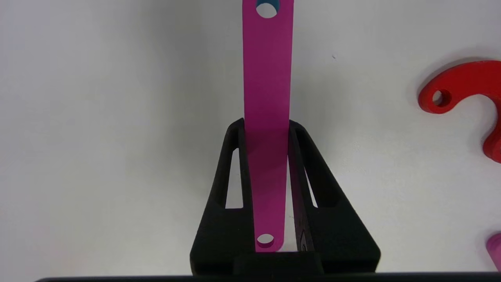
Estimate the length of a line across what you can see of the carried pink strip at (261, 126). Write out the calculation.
True size: about 2.1 cm
Edge pixels: (244, 126), (289, 126)
Apparent size = 289 - 244 = 45 px
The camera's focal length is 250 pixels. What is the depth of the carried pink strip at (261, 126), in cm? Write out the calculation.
Distance from the camera = focal length * true size / apparent size = 250 * 2.1 / 45 = 11.7 cm
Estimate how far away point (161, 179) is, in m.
0.18
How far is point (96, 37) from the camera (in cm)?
16.3
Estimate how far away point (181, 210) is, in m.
0.18
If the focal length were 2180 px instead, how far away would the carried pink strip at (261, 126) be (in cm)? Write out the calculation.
Distance from the camera = focal length * true size / apparent size = 2180 * 2.1 / 45 = 101.7 cm
